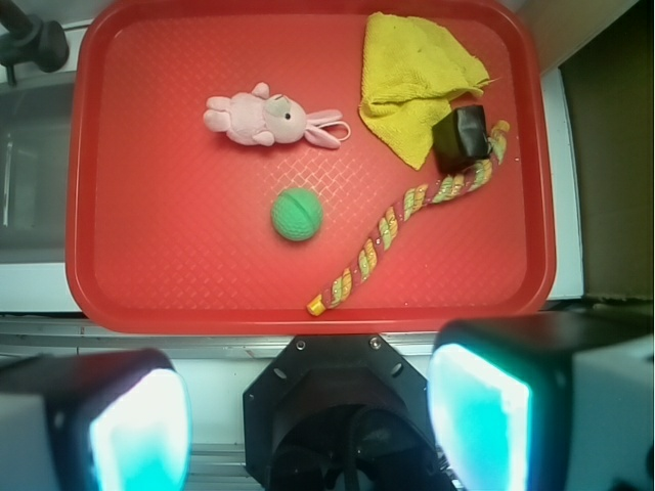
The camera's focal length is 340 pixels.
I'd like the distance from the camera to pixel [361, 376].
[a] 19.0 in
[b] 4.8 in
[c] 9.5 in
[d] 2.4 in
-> c
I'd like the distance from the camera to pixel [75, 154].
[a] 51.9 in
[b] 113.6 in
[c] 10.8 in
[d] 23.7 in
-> c
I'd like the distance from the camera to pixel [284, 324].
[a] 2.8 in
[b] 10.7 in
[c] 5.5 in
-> b
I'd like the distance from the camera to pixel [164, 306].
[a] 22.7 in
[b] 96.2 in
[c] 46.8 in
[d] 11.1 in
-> d
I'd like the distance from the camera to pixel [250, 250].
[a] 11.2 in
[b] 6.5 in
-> a
